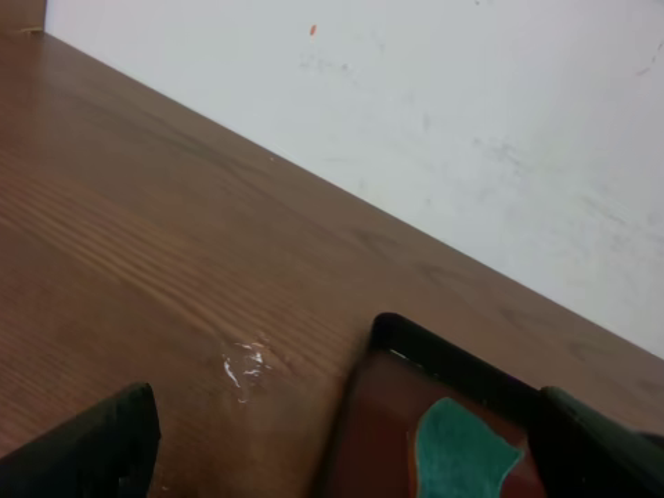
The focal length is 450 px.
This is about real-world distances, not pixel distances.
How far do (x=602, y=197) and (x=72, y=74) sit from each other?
673mm

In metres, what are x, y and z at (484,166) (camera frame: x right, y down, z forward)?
(0.193, -0.104, 0.560)

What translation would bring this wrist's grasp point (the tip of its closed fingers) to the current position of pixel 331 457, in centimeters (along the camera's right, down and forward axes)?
(-0.2, 9.1, 17.2)

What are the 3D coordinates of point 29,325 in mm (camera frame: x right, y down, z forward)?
(-177, 45, 267)

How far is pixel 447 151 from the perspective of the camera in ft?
1.843

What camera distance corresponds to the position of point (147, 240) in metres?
0.371

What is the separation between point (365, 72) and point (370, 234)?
7.69 inches

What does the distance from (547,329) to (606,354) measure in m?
0.091

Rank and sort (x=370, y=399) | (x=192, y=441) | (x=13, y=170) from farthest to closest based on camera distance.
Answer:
(x=13, y=170) > (x=370, y=399) > (x=192, y=441)

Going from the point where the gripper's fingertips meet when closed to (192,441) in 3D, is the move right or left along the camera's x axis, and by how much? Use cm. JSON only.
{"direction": "left", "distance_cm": 7.9}

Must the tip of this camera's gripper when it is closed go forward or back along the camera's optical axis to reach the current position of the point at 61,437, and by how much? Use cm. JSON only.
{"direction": "back", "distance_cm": 2.7}

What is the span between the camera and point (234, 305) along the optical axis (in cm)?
35.3

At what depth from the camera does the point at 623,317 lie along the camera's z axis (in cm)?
60.9

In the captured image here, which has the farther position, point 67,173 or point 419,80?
point 419,80

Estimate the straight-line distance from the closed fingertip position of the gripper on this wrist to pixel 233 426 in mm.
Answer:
197

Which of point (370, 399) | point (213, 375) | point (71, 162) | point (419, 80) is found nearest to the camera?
point (213, 375)

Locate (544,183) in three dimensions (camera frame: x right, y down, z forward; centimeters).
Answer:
(26.6, -8.2, 55.2)

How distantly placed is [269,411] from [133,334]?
0.330 feet

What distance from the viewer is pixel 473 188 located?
0.576 m

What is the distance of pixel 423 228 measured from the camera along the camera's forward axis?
0.616 metres

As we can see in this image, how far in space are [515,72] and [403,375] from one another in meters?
0.371

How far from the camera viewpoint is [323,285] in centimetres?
42.2

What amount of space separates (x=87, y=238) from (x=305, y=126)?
1.064 feet

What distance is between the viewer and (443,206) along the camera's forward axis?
23.44 inches

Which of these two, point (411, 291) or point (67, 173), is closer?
point (67, 173)

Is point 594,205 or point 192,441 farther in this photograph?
point 594,205

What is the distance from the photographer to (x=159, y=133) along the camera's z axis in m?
0.528
